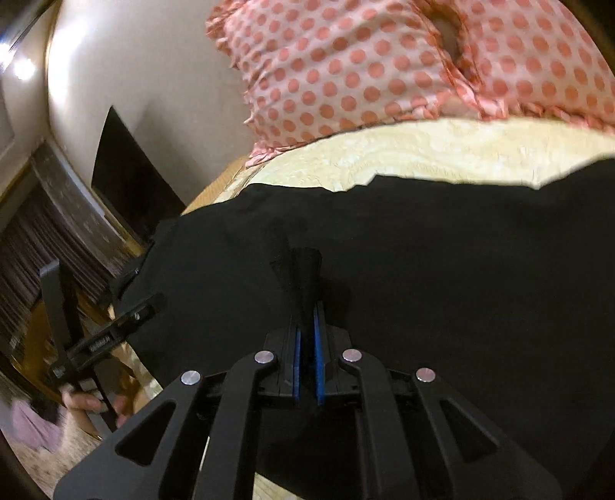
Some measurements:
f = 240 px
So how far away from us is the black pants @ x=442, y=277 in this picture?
12.4cm.
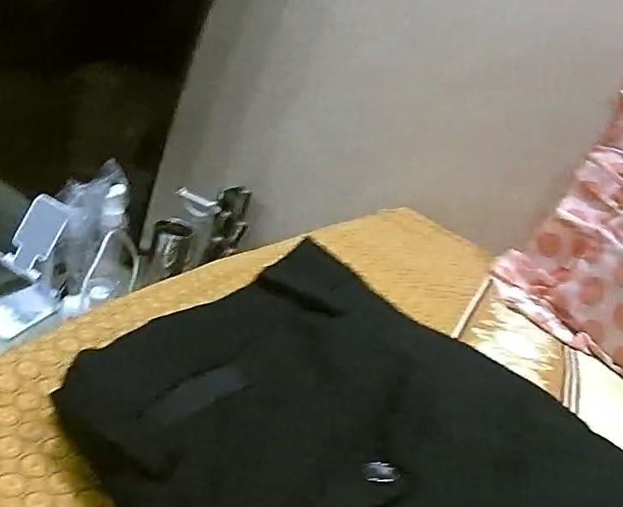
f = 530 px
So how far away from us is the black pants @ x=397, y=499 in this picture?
17.1cm.
